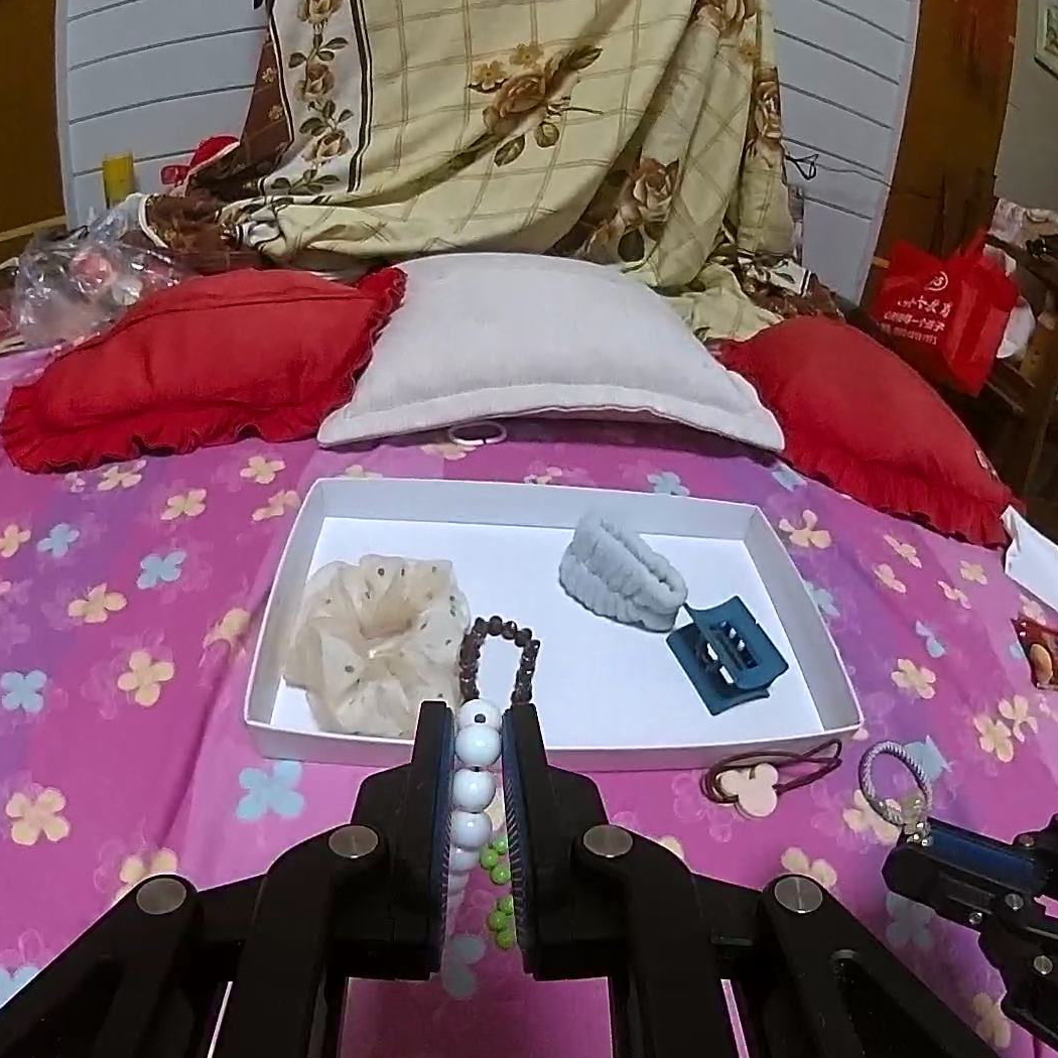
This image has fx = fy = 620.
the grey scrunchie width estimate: 5.2 cm
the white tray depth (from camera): 34.4 cm
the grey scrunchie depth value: 37.2 cm
